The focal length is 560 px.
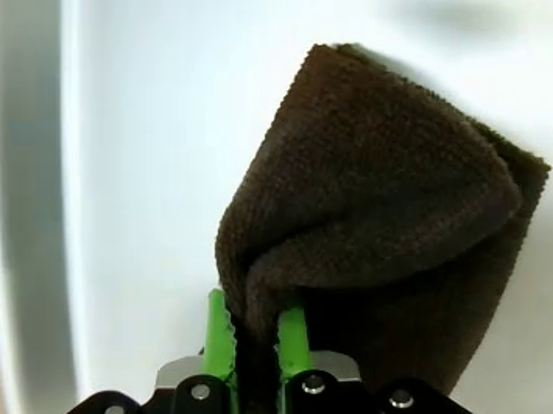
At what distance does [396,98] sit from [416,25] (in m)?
0.026

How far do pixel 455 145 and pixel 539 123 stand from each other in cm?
3.0

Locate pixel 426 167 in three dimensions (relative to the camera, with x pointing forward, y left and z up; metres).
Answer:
(0.135, -0.036, 0.009)

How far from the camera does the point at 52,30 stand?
164 millimetres

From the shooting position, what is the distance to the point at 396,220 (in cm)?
13.6

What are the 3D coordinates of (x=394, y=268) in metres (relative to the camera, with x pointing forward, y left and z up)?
(0.138, -0.029, -0.015)

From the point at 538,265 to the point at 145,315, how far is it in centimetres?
12.4

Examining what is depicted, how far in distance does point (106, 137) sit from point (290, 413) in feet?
0.355

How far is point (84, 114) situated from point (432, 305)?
119 mm

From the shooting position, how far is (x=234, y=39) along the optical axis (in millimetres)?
156

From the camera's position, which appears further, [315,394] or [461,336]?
[461,336]

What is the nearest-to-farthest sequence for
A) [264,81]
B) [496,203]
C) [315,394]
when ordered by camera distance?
[315,394] → [496,203] → [264,81]

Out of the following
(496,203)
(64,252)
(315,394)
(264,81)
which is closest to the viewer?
(315,394)

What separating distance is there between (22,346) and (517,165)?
0.164m

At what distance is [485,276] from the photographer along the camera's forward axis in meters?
0.149

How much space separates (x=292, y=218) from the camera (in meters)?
0.136

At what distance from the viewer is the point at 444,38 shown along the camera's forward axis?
143 millimetres

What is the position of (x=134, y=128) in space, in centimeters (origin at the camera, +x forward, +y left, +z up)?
(16.9, 4.3, 2.4)

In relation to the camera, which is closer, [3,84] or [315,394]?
[315,394]

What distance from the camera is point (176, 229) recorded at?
174 mm

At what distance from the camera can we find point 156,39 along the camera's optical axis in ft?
0.529

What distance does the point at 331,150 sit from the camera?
0.440ft

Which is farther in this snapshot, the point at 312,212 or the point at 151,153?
the point at 151,153
